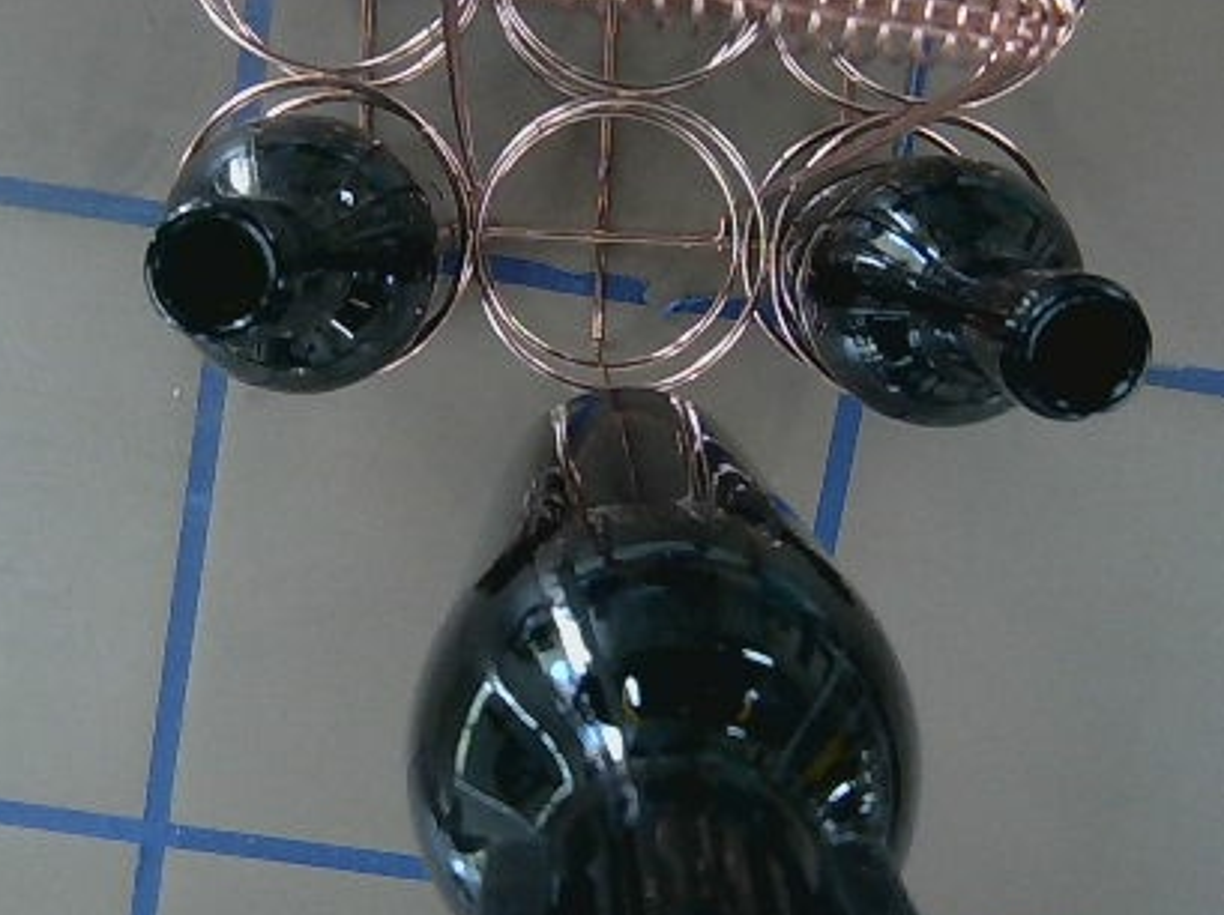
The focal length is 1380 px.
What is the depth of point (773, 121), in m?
0.507
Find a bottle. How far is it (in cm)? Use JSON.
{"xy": [291, 264], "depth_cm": 26.3}
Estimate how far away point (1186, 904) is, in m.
0.563
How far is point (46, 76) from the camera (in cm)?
49.7
